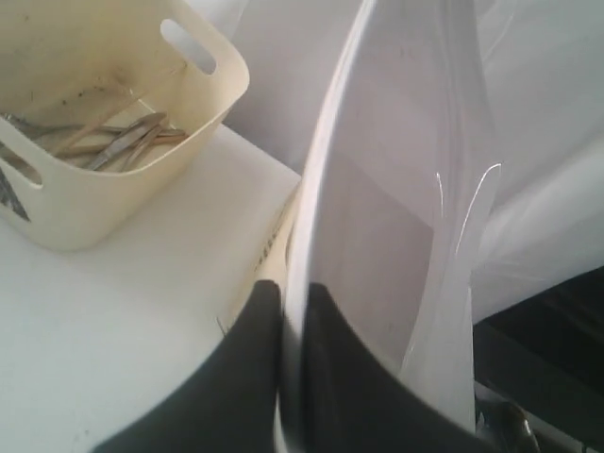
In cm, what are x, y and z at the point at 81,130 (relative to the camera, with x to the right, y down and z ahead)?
(-25.3, -8.7, 54.2)

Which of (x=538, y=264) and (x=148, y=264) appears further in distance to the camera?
(x=538, y=264)

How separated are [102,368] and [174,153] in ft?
0.66

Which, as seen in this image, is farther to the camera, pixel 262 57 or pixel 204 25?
pixel 262 57

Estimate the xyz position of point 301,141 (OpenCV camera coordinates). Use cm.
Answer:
(0.1, -10.4, 74.1)

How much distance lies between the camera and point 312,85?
673 mm

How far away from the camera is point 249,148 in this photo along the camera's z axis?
69.2 cm

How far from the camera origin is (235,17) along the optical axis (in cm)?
62.3

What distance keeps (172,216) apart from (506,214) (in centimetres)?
51.8

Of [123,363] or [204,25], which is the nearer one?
[123,363]

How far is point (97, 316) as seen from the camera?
437 mm

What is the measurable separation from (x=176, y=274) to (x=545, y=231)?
0.57m

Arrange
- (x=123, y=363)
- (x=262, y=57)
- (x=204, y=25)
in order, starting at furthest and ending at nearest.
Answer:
1. (x=262, y=57)
2. (x=204, y=25)
3. (x=123, y=363)

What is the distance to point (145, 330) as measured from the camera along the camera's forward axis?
1.483 ft

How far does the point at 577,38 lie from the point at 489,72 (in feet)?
0.31

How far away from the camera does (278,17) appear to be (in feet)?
2.02

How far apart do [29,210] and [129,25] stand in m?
0.24

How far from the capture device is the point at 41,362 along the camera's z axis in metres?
0.39

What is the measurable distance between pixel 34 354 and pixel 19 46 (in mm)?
295

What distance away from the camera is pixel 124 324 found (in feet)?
1.46

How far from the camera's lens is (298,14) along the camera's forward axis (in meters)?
0.61

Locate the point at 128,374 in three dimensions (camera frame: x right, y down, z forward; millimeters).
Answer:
(-155, 151, 421)

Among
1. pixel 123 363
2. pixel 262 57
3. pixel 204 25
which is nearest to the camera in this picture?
pixel 123 363
